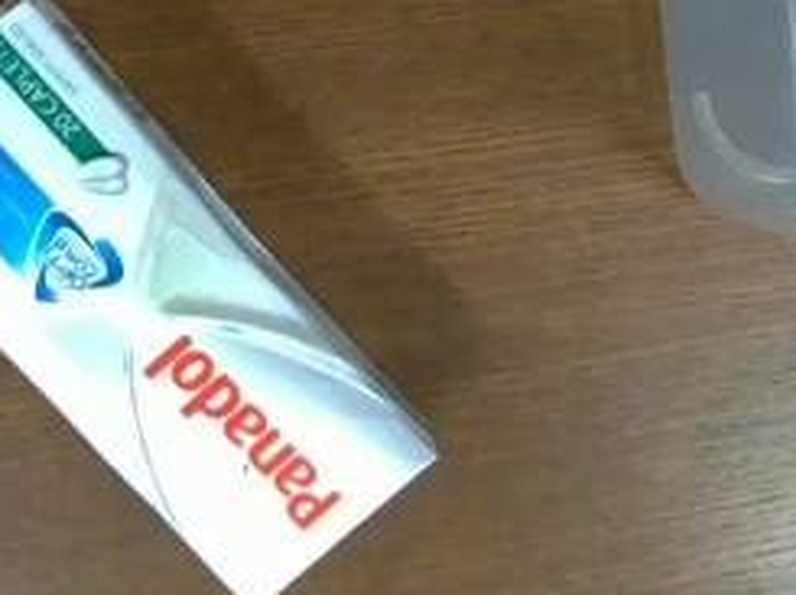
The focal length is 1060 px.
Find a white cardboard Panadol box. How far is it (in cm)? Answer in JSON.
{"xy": [34, 190], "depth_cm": 19.7}
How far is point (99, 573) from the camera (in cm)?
23.9
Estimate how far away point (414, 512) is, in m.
0.24
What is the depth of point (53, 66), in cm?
19.7
